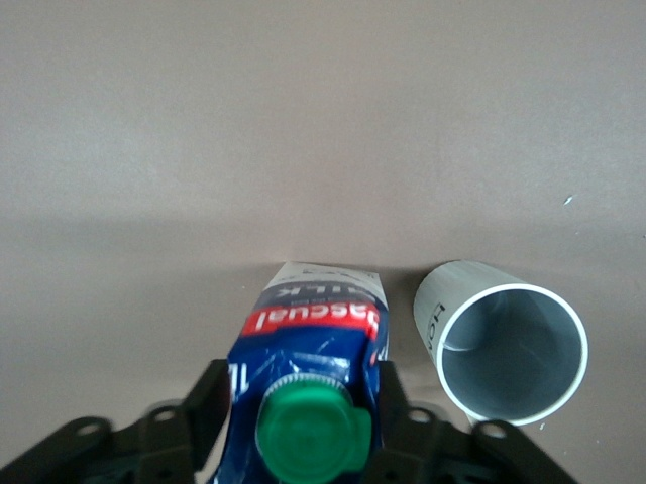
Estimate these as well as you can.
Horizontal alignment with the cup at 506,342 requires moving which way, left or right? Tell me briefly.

Relative to my fingers, the cup at 506,342 is on my right.

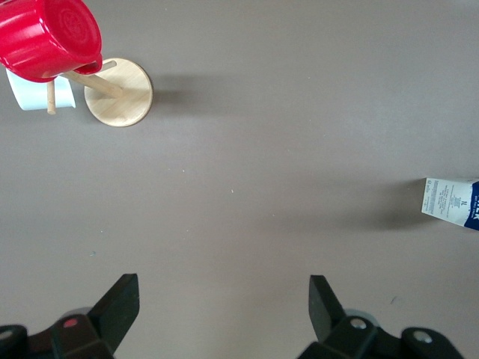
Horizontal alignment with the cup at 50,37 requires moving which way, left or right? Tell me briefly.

Relative to my fingers, the cup at 50,37 is on my left.

